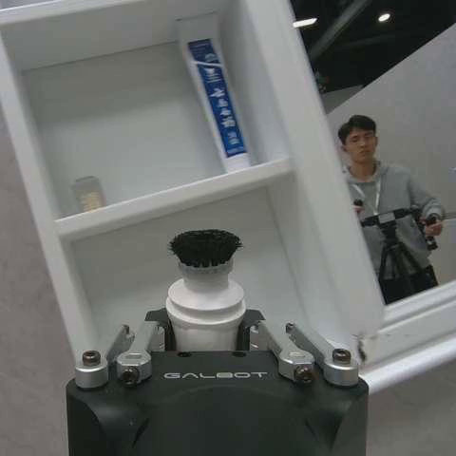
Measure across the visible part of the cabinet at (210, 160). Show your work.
True size ≈ 29.4 cm
Endpoints: (33, 211), (326, 127)
Apparent size = √((326 - 33)² + (211 - 127)²) = 305 px
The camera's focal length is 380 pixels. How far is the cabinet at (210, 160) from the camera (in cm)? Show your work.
Depth = focal length · true size / apparent size = 380 · 29.4 / 305 = 36.6 cm
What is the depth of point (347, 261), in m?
0.37
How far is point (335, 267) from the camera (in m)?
0.37
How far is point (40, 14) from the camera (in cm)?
34.8
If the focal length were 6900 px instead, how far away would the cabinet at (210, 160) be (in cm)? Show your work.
Depth = focal length · true size / apparent size = 6900 · 29.4 / 305 = 665.1 cm
